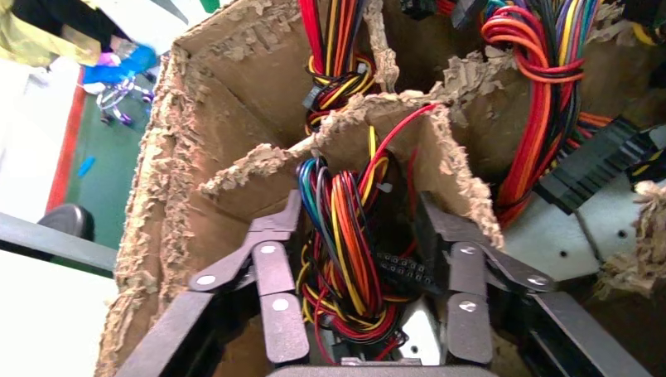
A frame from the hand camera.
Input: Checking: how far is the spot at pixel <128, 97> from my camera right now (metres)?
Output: roughly 2.511m
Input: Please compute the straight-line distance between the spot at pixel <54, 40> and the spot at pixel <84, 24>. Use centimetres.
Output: roughly 15.8cm
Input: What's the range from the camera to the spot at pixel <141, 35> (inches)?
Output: roughly 65.9in
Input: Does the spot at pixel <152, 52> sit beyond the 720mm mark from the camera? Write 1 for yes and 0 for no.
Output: 1
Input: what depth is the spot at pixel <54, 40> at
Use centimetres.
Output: roughly 178.3cm
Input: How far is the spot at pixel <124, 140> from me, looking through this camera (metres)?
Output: roughly 2.349m
